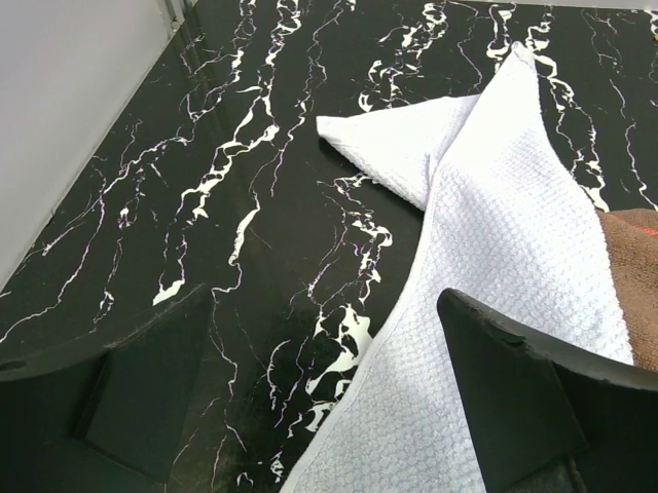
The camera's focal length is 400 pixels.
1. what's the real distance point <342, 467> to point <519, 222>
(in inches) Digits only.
6.3
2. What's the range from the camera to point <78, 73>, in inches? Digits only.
13.9
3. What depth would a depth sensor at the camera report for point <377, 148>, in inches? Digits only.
12.0
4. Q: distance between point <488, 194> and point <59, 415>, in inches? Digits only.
9.2
